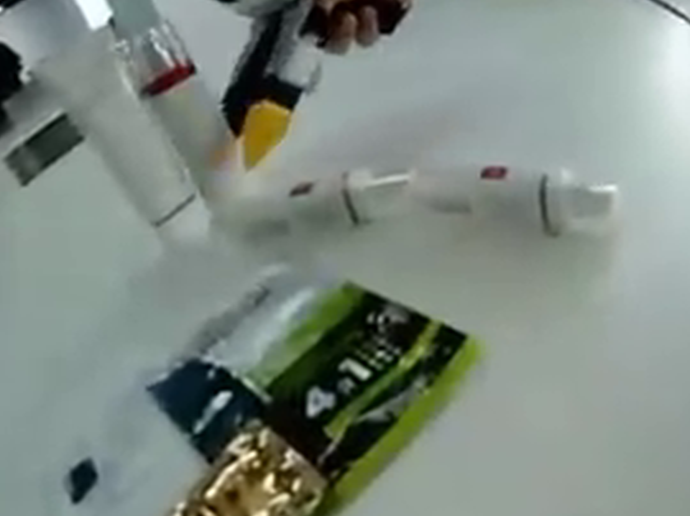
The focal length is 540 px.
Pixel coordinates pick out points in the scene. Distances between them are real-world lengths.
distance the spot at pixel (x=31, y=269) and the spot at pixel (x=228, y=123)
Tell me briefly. Somewhere around 316 millimetres.
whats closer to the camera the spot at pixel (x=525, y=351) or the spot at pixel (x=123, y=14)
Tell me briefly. Looks like the spot at pixel (x=525, y=351).
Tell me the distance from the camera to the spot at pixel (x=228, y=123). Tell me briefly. Roughly 398 millimetres from the viewpoint.
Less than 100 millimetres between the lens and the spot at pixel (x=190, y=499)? no
